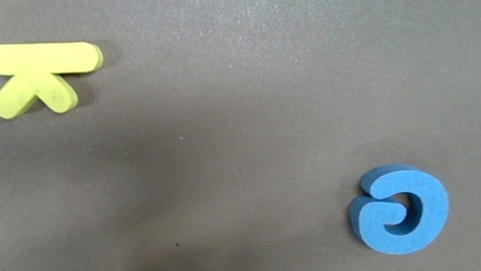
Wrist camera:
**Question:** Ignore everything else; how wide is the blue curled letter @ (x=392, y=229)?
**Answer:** Best guess: 1.1 inches.

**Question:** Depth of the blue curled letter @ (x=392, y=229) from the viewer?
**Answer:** 5.6 inches, roughly.

